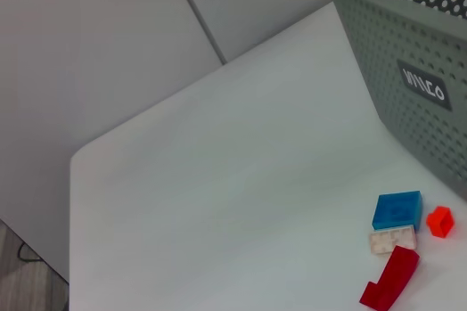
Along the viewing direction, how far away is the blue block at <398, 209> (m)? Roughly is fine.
0.40m
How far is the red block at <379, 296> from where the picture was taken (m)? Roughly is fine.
0.35m
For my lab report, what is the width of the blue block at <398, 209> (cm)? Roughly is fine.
3cm
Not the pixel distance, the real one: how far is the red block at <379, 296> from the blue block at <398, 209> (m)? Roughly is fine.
0.08m
